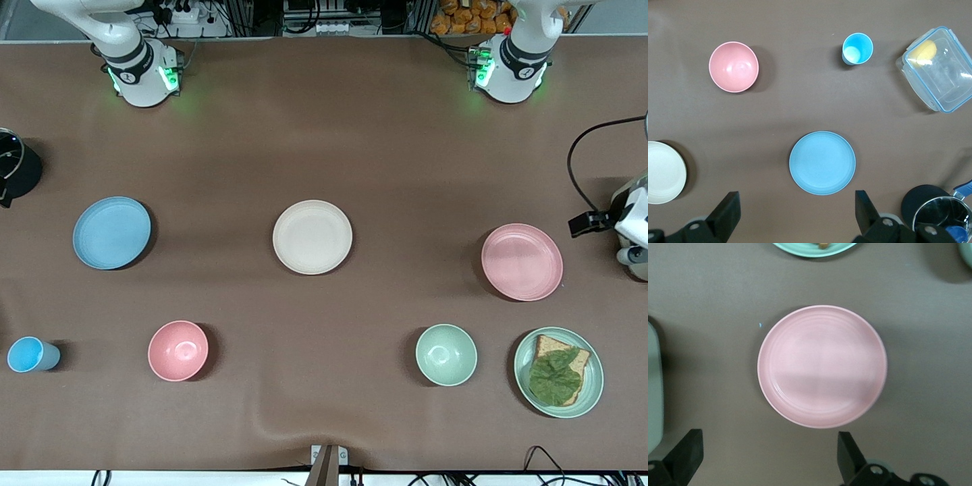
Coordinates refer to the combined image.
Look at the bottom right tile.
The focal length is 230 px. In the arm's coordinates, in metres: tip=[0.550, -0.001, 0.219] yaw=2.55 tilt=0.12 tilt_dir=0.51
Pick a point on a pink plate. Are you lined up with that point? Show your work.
Pink plate: at (823, 366)
Spot straight below the gripper: (785, 368)
Gap right in the picture: about 0.061 m
Gap up in the picture: about 0.002 m
Picture right, in the arm's axes = (cos(yaw), sin(yaw)) = (cos(2.55), sin(2.55)) = (-0.830, 0.558)
Picture up, in the arm's axes = (-sin(yaw), cos(yaw)) = (-0.558, -0.830)
Move = gap right * picture right + gap up * picture up = 0.061 * (-0.830, 0.558) + 0.002 * (-0.558, -0.830) = (-0.052, 0.032) m
Target = tip + move = (0.550, -0.001) + (-0.052, 0.032) = (0.498, 0.031) m
Length of the move = sqrt((-0.052)^2 + 0.032^2) = 0.061 m
Lined up (within 0.02 m)? 0.061 >= 0.02, so no
